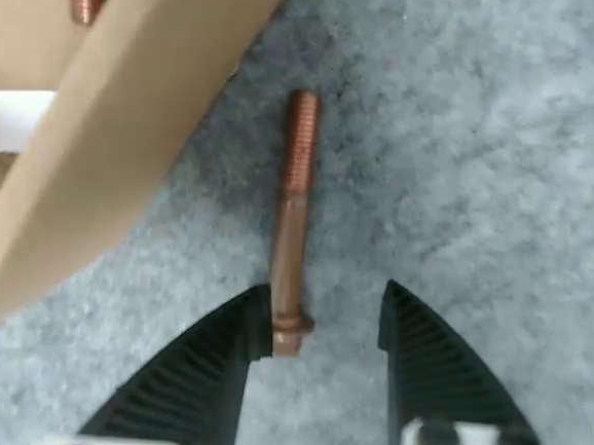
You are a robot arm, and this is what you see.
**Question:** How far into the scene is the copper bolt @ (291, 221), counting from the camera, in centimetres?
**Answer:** 13

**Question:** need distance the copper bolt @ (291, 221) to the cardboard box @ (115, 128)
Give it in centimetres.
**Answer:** 6

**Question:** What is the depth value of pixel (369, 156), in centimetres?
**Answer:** 14

